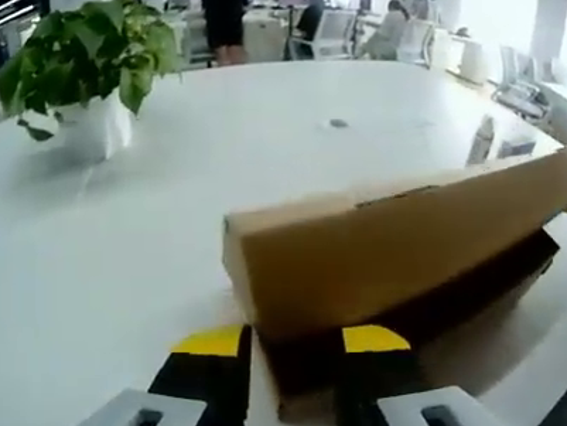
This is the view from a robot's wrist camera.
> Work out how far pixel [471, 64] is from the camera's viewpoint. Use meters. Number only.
3.594
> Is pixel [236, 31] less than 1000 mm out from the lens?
No
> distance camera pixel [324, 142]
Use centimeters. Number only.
52.6
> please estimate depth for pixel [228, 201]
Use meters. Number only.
0.398
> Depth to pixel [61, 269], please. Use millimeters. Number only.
292
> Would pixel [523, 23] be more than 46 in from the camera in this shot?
Yes
